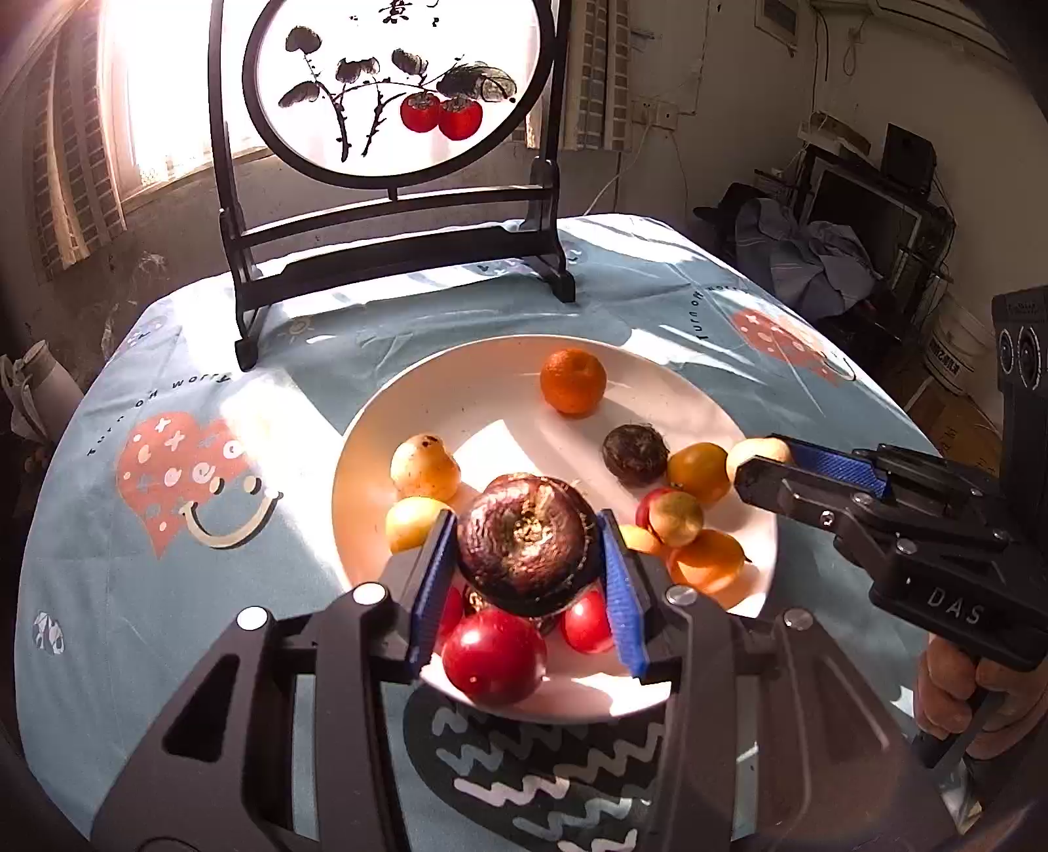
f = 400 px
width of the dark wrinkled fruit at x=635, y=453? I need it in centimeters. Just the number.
4.2
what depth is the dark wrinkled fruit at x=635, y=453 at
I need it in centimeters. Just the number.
23.4
